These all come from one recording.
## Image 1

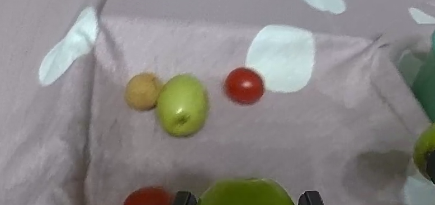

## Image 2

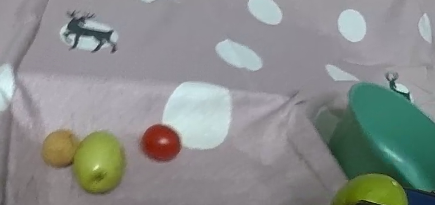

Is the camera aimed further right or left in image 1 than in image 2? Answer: left
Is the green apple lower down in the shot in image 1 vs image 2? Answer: no
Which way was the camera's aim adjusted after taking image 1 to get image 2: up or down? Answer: up
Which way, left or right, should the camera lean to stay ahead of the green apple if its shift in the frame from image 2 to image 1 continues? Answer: right
